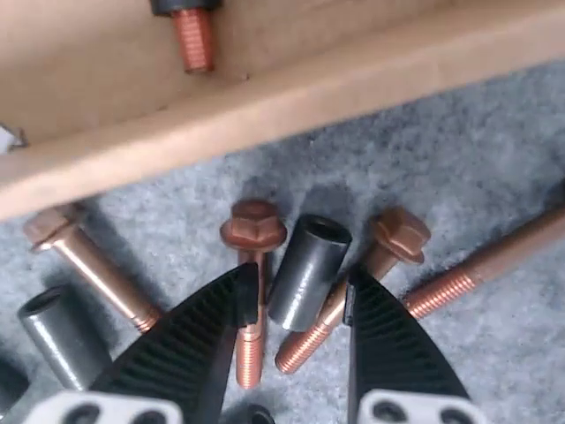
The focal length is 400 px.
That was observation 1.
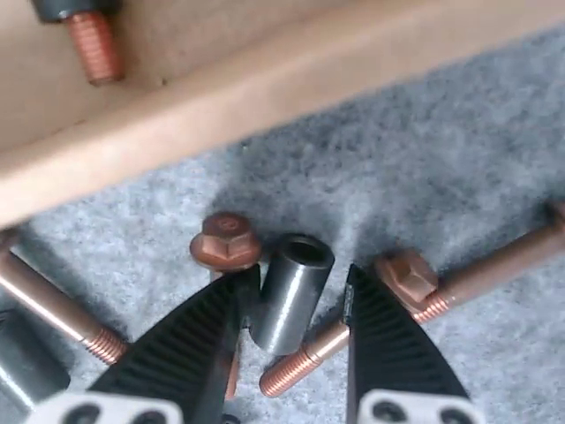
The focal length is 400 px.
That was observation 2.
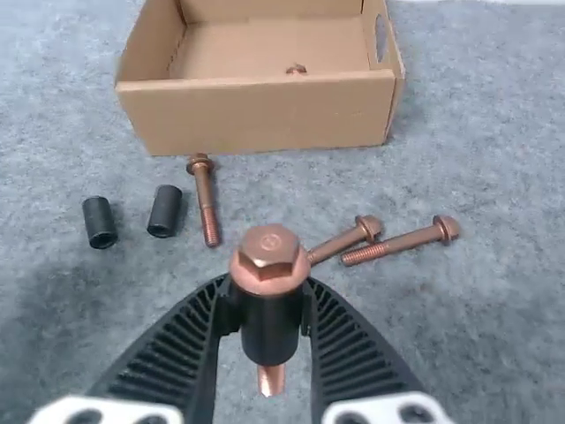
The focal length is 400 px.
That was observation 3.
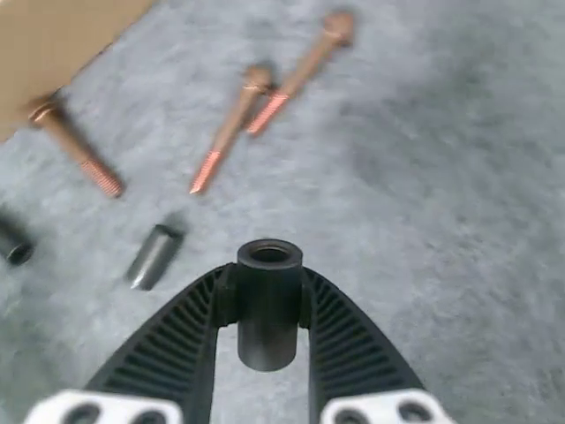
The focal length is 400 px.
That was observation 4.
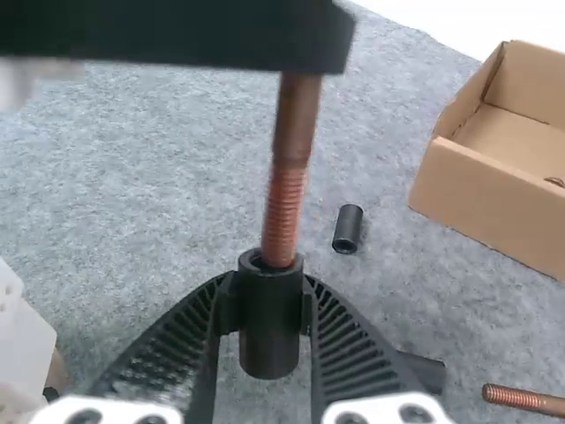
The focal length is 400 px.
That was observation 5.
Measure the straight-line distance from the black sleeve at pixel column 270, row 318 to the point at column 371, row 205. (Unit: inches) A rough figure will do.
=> 8 inches
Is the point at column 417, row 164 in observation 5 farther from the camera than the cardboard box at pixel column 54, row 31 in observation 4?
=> yes
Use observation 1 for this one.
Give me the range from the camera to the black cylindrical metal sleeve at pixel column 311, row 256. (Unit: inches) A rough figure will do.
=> 5 inches
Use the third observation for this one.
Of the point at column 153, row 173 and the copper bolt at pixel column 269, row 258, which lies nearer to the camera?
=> the copper bolt at pixel column 269, row 258
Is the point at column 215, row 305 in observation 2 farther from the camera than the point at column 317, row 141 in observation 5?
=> no
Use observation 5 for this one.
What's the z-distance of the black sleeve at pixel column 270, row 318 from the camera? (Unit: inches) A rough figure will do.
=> 5 inches
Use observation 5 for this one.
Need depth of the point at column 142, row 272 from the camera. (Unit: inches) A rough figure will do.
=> 10 inches
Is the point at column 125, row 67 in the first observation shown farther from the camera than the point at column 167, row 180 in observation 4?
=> no
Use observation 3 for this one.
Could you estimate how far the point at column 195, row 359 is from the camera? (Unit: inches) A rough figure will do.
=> 3 inches
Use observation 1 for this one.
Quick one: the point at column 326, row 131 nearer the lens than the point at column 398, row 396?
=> no
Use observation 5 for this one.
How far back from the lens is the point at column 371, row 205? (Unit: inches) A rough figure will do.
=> 12 inches
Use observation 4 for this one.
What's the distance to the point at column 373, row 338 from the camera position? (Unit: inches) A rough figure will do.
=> 4 inches
